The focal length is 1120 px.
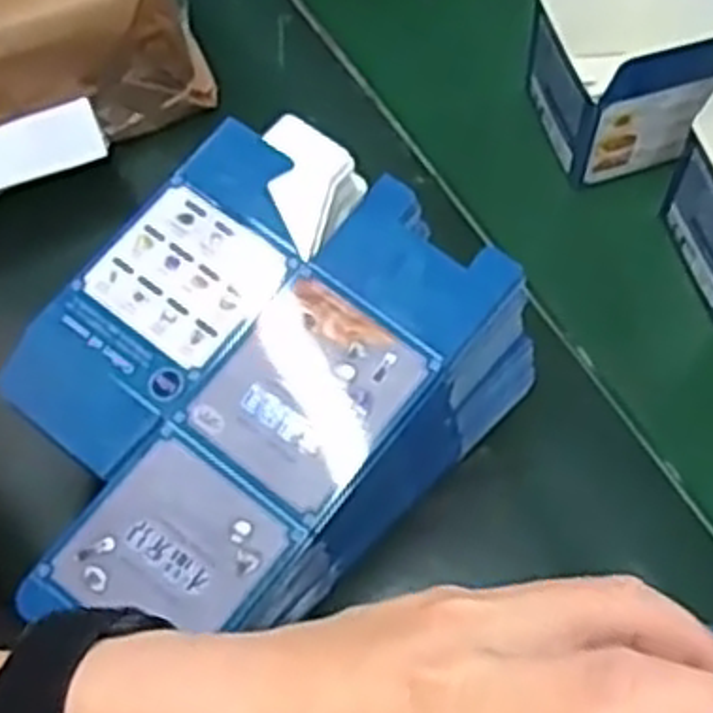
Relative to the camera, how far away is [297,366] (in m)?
0.490

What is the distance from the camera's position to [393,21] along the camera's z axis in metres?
0.708

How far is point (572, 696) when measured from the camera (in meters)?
0.236

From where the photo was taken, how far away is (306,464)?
0.473m

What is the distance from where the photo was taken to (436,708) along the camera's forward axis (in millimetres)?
246

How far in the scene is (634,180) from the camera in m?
0.648

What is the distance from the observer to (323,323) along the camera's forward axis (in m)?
0.497

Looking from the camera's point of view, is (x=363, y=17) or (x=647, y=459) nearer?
(x=647, y=459)

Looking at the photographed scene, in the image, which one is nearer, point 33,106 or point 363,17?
point 33,106

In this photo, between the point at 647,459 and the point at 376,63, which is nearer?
the point at 647,459

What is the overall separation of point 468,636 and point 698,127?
1.268ft

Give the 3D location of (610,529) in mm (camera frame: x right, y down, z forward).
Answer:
(137, 93, 598)

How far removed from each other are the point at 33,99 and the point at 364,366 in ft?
0.863

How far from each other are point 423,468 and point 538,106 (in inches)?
9.71

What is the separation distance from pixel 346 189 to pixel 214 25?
0.210 meters

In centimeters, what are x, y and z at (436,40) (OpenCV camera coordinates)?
(5.1, -20.1, 70.5)

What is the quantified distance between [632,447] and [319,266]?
20.8 cm

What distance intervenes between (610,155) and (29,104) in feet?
1.056

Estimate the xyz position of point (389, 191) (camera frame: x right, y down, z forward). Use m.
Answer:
(0.015, -0.075, 0.509)

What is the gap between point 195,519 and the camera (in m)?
0.474

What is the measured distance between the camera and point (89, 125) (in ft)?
2.037
